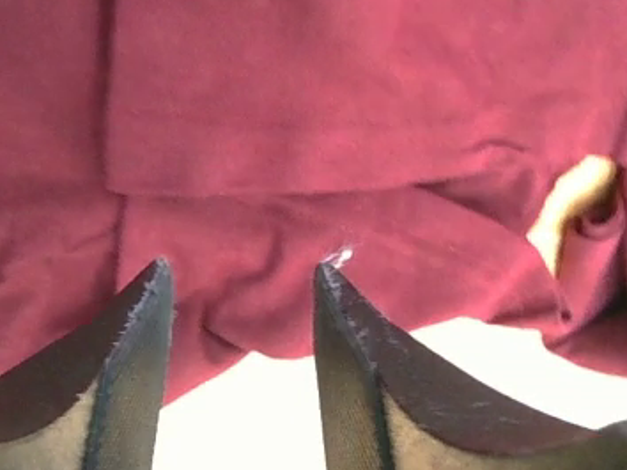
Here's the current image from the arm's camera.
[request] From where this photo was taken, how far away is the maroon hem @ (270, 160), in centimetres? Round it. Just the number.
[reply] 19
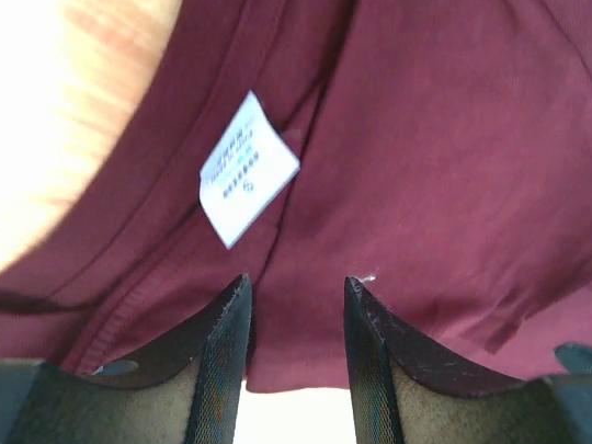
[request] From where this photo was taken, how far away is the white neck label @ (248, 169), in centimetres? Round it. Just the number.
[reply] 12
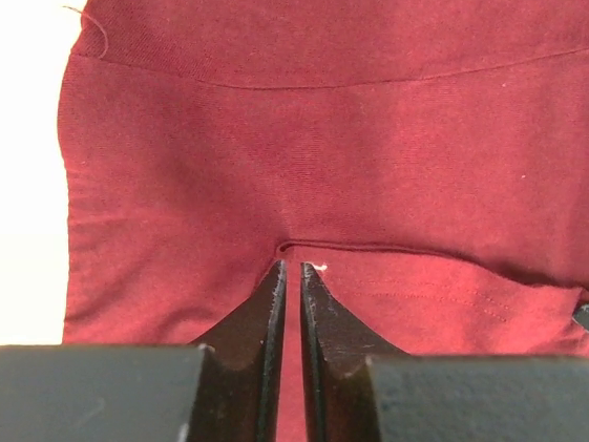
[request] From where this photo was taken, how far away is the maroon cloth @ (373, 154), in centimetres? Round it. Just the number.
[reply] 17
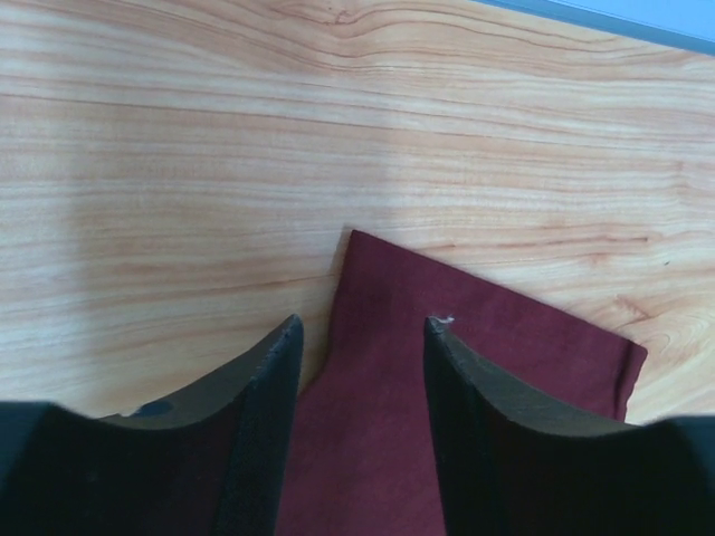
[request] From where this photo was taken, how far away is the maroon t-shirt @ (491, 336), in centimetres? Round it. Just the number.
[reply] 19
